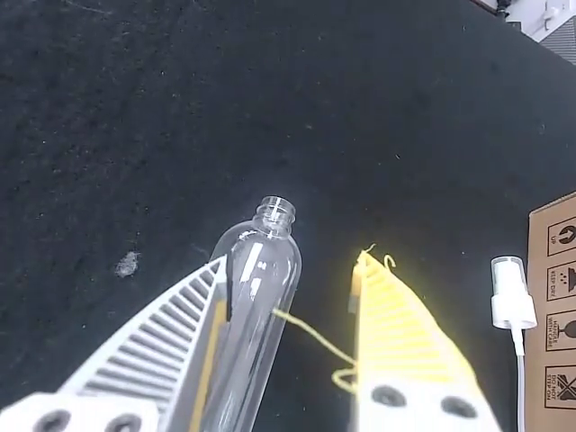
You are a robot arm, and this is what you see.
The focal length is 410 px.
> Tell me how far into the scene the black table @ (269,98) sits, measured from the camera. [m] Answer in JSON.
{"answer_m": 0.263}
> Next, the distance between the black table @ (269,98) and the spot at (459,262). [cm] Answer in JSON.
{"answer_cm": 15.9}
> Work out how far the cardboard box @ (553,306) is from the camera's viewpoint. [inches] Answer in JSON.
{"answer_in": 9.6}
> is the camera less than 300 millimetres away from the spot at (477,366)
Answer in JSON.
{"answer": true}
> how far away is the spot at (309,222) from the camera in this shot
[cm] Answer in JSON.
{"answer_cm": 23.5}
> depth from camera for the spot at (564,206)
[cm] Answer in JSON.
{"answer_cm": 27.5}
